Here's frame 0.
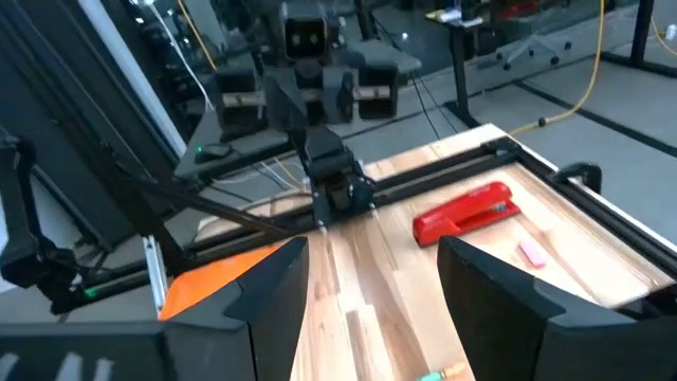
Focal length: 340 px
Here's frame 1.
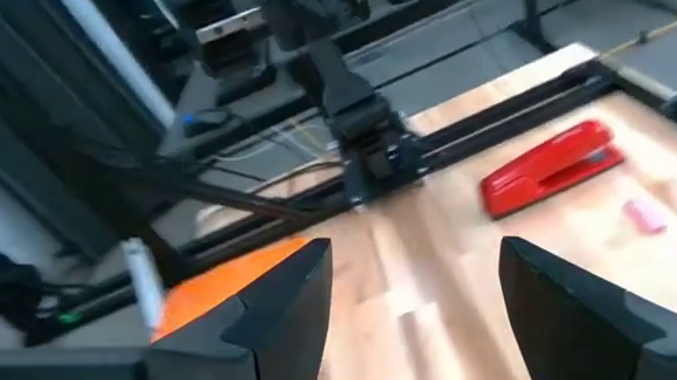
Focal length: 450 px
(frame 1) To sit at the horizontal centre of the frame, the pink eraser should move left.
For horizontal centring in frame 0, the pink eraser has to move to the left.
